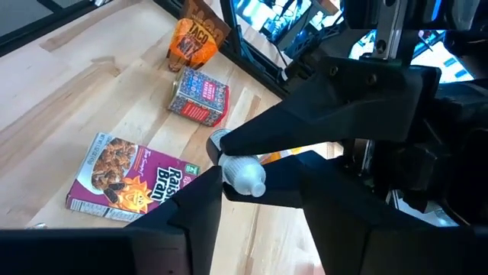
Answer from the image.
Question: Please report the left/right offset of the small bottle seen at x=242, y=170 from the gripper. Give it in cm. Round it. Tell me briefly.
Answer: That's 1 centimetre to the left.

